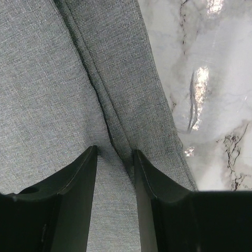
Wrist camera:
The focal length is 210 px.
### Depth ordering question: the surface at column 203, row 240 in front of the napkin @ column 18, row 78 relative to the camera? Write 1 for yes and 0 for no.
1

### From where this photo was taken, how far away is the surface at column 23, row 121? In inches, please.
From where the picture was taken, the surface at column 23, row 121 is about 5.9 in away.

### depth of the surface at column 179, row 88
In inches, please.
The distance between the lens and the surface at column 179, row 88 is 5.2 in.

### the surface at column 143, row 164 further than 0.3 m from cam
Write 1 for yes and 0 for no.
0

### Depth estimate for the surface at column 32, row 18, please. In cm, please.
From where the picture was taken, the surface at column 32, row 18 is about 12.2 cm away.

